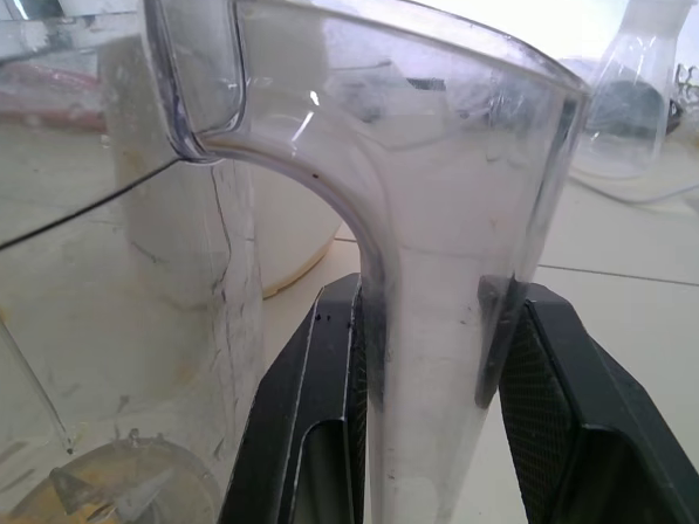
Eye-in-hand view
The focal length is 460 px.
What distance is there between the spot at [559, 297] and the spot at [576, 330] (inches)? 0.3
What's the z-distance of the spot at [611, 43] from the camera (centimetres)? 40.6
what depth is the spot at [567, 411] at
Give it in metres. 0.059
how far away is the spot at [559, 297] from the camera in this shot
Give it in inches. 2.9
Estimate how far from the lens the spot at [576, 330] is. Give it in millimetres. 69
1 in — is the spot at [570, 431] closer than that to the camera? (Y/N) N
